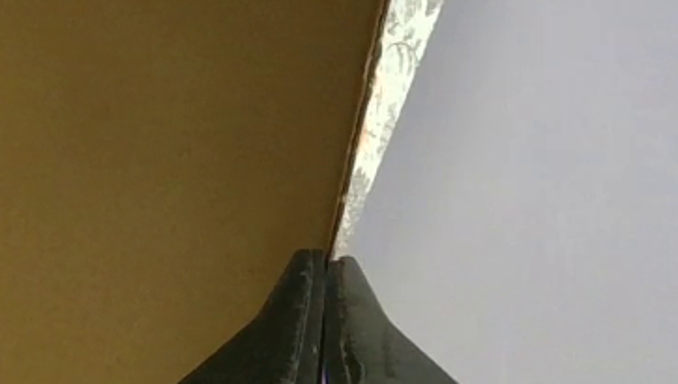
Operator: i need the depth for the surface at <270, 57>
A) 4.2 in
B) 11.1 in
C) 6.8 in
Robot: C
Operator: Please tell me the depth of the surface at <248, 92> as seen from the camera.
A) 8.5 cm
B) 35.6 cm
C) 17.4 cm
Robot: C
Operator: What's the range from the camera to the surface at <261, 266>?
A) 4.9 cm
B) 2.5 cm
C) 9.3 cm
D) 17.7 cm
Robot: D
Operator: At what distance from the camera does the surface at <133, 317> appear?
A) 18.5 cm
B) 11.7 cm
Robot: A
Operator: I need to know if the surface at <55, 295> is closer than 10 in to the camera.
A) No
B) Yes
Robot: B
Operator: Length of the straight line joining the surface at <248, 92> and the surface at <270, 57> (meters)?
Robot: 0.009 m.
